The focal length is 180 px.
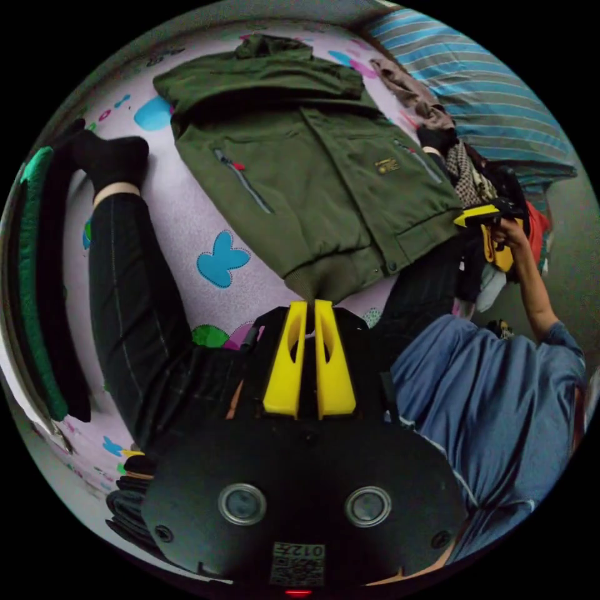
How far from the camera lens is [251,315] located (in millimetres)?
279

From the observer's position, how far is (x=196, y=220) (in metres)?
0.231

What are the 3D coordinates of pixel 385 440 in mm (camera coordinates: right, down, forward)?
(27, 45, 44)

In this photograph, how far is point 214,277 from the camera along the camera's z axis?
0.848 feet

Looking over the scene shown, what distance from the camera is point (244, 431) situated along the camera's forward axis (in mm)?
47

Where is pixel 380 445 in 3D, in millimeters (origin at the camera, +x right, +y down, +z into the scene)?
(25, 46, 43)

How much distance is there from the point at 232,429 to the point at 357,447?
0.136 ft

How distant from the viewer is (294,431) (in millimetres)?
48

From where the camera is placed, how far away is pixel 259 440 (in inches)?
1.77

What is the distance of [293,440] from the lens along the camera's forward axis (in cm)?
4.6

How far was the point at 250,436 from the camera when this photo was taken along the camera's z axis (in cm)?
4.6

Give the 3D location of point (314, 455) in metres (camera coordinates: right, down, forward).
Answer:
(0.003, 0.046, 0.041)

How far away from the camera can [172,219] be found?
216 mm
